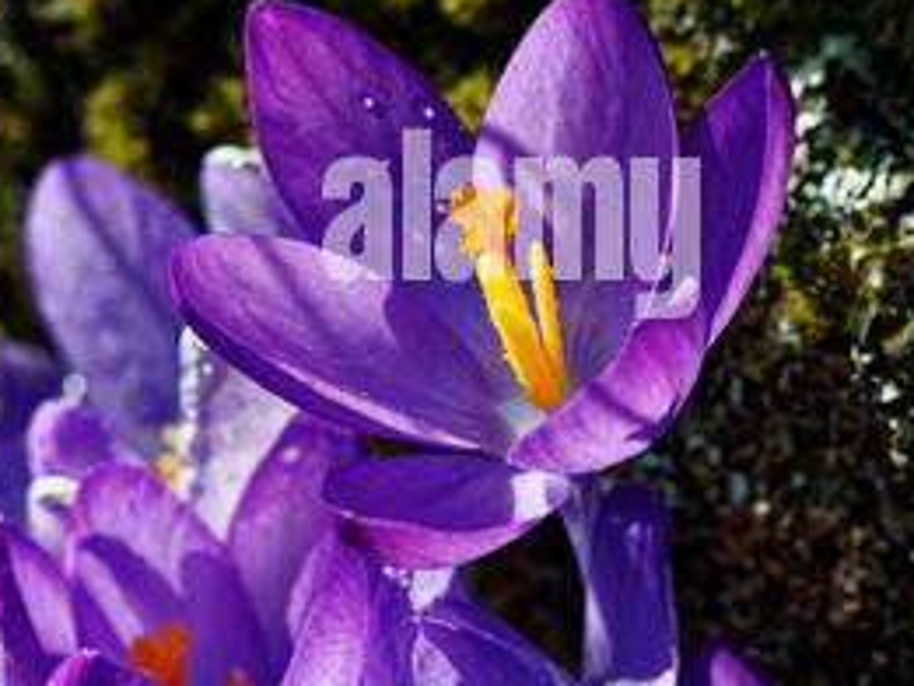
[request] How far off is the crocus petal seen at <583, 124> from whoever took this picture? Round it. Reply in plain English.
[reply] The crocus petal seen at <583, 124> is at a depth of 34 centimetres.
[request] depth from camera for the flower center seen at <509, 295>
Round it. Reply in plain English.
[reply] In this image, the depth of the flower center seen at <509, 295> is roughly 33 centimetres.
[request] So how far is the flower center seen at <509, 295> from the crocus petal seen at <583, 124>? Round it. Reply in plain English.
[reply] The vector from the flower center seen at <509, 295> to the crocus petal seen at <583, 124> has a length of 2 centimetres.
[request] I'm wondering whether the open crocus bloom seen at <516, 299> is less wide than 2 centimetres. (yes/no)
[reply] No.
